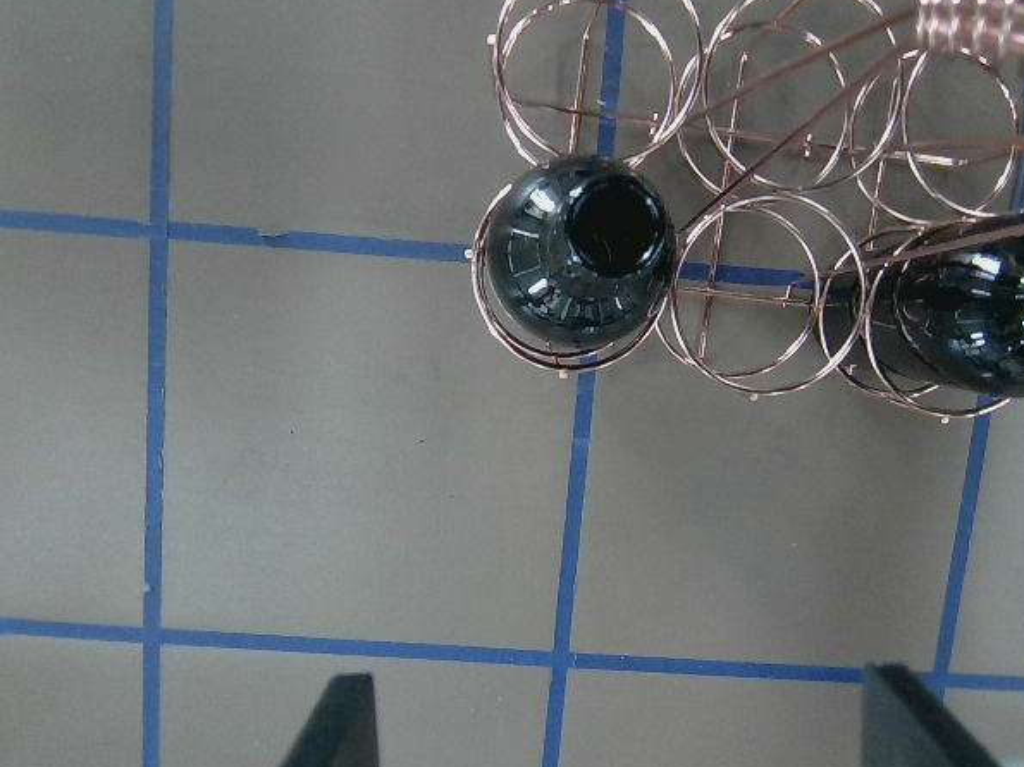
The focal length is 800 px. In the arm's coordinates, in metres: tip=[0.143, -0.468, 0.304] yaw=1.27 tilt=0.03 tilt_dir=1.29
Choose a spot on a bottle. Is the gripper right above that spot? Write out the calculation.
Bottle: pixel (579, 233)
Going straight down, the gripper lands at: (562, 443)
Error right in the picture ≈ -0.003 m
Error up in the picture ≈ 0.094 m
Picture right, in the arm's axes = (cos(yaw), sin(yaw)) = (cos(1.27), sin(1.27)) = (0.296, 0.955)
Picture up, in the arm's axes = (-sin(yaw), cos(yaw)) = (-0.955, 0.296)
Move = error right × picture right + error up × picture up = -0.003 × (0.296, 0.955) + 0.094 × (-0.955, 0.296) = (-0.091, 0.025) m
New position = tip + move = (0.143, -0.468) + (-0.091, 0.025) = (0.052, -0.443) m
Length of the move = √((-0.091)² + 0.025²) = 0.094 m
Lined up (within 0.02 m)? 0.094 ≥ 0.02, so no
